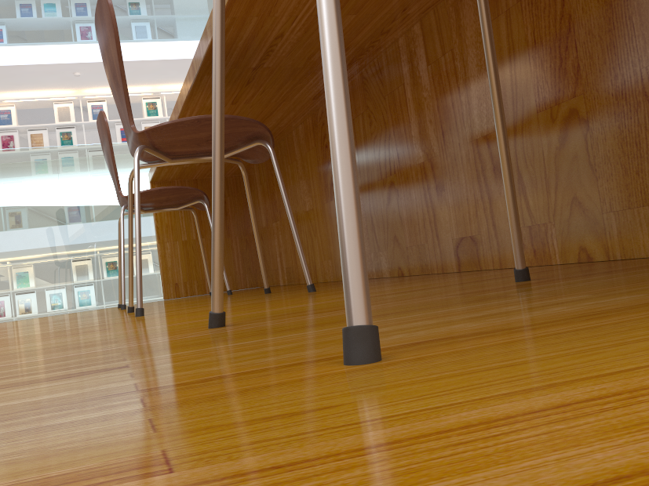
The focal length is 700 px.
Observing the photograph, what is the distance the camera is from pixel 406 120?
65.0 inches

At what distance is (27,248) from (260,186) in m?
1.08

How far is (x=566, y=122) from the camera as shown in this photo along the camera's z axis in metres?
1.12

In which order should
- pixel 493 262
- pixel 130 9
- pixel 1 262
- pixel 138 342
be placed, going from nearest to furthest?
1. pixel 138 342
2. pixel 493 262
3. pixel 1 262
4. pixel 130 9

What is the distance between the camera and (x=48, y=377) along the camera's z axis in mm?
427

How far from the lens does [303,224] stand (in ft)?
8.32

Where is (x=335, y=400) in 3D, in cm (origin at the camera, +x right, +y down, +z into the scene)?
(0, 5, 23)

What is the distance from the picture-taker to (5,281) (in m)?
3.02

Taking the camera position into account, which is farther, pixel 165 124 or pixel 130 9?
pixel 130 9

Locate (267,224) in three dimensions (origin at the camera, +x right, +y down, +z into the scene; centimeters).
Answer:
(-25, -8, 304)

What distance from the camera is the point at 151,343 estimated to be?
1.95 ft

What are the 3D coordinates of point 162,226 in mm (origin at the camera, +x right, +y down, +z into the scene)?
(-759, -79, 3245)

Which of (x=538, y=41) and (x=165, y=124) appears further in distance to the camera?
(x=165, y=124)

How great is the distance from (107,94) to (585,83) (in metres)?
8.66

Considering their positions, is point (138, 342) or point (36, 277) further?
point (36, 277)

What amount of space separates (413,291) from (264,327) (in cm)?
35

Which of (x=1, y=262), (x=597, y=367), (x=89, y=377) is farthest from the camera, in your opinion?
(x=1, y=262)

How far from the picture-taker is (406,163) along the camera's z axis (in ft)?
5.49

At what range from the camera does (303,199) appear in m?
2.50

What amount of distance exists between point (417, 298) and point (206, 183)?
2679 mm

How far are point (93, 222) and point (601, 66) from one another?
2.62 m

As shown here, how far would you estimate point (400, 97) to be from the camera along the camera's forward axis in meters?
1.66

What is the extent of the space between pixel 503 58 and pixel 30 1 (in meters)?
7.91
